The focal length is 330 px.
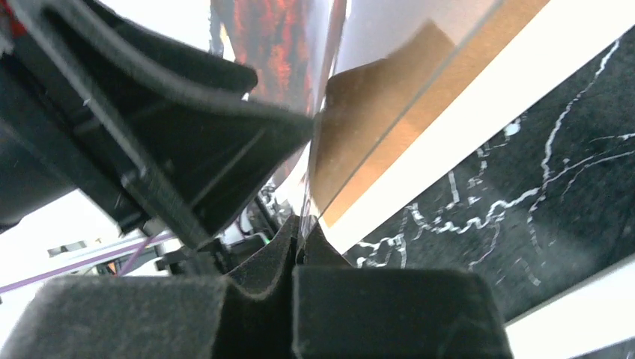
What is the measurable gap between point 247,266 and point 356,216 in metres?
0.18

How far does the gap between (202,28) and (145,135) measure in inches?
17.84

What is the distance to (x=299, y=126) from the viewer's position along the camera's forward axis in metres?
0.16

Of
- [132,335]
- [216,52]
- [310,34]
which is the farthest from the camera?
[216,52]

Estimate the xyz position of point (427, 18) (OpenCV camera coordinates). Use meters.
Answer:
(0.054, -0.081, 0.159)

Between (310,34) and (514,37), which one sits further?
(310,34)

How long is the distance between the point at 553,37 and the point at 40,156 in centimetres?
17.8

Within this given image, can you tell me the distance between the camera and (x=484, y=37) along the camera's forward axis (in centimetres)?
13.7

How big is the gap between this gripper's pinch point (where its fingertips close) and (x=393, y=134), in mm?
89

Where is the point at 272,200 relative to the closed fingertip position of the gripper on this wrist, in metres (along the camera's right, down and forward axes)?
(-0.052, 0.006, 0.279)

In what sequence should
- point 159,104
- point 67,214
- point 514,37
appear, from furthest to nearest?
point 67,214 > point 514,37 > point 159,104

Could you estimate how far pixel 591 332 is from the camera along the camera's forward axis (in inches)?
4.69

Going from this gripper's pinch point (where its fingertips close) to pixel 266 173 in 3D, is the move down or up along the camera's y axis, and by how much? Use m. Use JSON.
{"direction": "up", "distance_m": 0.022}

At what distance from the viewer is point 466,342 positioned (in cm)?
2.9

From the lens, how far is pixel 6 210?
11.3cm

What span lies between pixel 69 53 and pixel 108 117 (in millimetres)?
18

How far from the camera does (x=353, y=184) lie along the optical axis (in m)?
0.25

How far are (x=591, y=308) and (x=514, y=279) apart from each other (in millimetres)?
40

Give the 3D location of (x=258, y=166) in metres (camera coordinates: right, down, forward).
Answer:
(-0.028, -0.008, 0.154)

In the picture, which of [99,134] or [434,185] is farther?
[434,185]

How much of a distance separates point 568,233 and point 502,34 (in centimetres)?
8.5

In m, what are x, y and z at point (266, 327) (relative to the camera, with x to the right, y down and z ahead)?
(-0.008, 0.023, 0.052)

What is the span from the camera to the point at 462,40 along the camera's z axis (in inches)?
5.75

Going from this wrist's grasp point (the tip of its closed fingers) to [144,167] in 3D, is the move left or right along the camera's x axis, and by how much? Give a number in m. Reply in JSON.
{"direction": "left", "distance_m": 0.049}

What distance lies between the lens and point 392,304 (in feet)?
0.10

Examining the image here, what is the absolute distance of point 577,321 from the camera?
122 millimetres

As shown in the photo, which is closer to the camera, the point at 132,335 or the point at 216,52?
the point at 132,335
